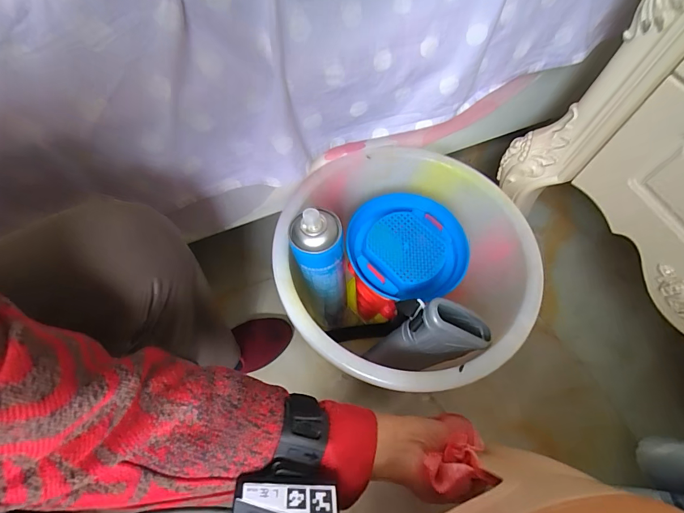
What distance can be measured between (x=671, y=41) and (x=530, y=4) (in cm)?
13.6

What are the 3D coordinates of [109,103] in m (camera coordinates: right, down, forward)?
(-0.201, -0.132, 0.312)

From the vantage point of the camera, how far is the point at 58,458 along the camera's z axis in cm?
19.7

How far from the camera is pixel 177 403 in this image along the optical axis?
0.242 m

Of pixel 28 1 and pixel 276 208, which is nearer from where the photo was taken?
pixel 28 1

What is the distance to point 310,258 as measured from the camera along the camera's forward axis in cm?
43.6

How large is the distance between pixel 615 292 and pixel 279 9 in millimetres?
741

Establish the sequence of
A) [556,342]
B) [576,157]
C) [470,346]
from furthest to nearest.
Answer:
[556,342] > [576,157] > [470,346]

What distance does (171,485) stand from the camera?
0.236 m

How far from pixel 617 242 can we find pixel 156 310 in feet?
2.582

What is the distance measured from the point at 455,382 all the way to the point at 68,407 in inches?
12.82

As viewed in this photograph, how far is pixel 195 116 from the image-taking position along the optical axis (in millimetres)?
359

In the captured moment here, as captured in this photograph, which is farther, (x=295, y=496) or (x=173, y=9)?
(x=173, y=9)

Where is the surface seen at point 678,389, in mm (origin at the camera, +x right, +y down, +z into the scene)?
(561, 223, 658)

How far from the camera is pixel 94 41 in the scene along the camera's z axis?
11.08 inches

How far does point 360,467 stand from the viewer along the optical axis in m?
0.288

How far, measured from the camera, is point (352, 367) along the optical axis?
1.276ft

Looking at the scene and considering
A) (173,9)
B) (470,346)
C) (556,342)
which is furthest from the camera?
(556,342)

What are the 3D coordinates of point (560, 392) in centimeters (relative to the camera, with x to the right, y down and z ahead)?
(35.3, 22.0, 63.0)

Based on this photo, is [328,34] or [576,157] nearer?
[328,34]

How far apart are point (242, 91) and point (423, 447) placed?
365 mm

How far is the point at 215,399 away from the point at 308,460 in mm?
81

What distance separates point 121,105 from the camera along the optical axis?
0.317 metres
